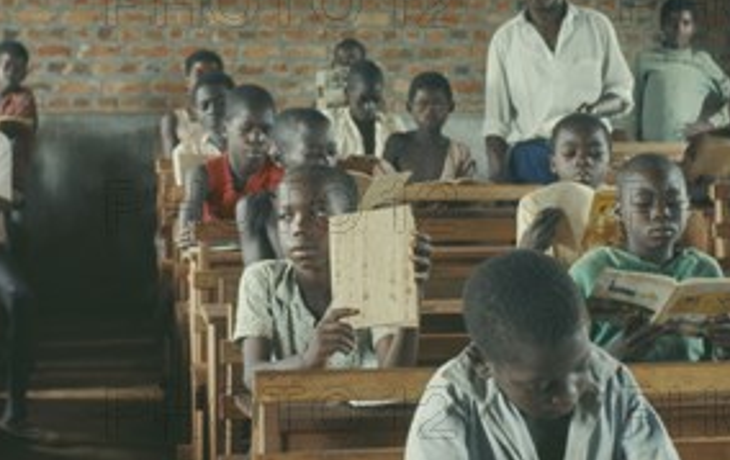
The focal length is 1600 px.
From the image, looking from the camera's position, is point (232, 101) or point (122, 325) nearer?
point (232, 101)

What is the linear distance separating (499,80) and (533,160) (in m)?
0.39

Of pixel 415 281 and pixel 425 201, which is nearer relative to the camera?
pixel 415 281

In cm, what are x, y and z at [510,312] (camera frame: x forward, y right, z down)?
(249, 23, 13)

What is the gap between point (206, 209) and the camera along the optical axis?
6.22 metres

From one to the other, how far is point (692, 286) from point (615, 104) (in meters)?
3.41

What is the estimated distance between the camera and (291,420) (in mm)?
3177

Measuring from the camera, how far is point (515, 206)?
616 centimetres

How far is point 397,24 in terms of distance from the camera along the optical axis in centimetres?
1076

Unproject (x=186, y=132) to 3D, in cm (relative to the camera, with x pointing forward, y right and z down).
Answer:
(949, -106, -58)

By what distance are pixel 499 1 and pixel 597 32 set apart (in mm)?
3980

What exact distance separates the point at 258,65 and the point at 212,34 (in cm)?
37

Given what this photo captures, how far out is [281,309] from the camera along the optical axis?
12.8 feet

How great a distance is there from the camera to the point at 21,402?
265 inches

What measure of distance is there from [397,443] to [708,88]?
6784 mm

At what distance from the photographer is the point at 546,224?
4855 mm

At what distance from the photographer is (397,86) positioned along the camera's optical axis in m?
10.8

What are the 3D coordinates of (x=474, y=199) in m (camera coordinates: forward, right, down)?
(6.04, 0.41, -0.12)

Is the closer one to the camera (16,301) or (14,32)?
(16,301)

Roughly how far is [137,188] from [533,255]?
8.20m

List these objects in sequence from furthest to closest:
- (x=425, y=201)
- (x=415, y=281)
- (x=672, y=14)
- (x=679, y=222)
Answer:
(x=672, y=14)
(x=425, y=201)
(x=679, y=222)
(x=415, y=281)

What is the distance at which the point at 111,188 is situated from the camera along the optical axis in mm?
10621

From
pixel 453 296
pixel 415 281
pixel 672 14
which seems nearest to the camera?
pixel 415 281
